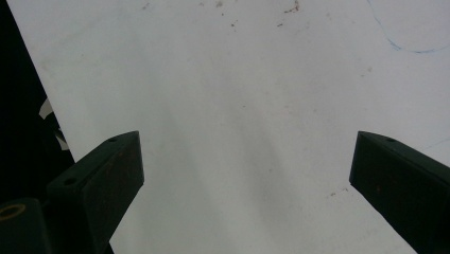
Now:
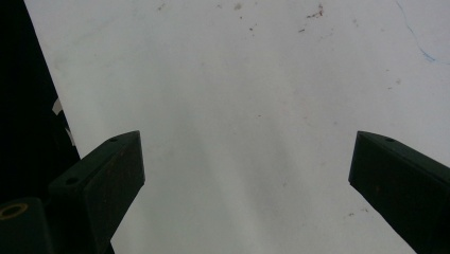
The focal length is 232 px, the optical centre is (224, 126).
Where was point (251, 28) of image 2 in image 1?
[232, 24]
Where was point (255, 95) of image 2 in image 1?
[239, 88]
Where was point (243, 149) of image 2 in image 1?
[230, 139]
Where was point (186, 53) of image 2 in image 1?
[172, 50]
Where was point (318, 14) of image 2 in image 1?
[295, 9]
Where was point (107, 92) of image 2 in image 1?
[96, 91]
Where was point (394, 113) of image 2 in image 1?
[367, 99]
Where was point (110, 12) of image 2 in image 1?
[96, 12]
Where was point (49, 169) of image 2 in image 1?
[39, 173]
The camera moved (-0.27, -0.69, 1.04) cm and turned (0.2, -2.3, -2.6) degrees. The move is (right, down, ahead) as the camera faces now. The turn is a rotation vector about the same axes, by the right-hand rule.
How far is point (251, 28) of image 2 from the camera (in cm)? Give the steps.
Match in image 1: (232, 24)
Lens distortion: small
With the camera's turn undone = (232, 24) rotated by (-0.2, 2.3, 2.6) degrees = (246, 25)
Shift in x = 246 − 251 = -5 px, too small to triangulate
Depth ≈ 19.4 cm
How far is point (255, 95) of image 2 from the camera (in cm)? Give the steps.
Match in image 1: (239, 88)
Lens distortion: small
With the camera's turn undone = (239, 88) rotated by (-0.2, 2.3, 2.6) degrees = (250, 90)
Shift in x = 250 − 255 = -5 px, too small to triangulate
Depth ≈ 19.3 cm
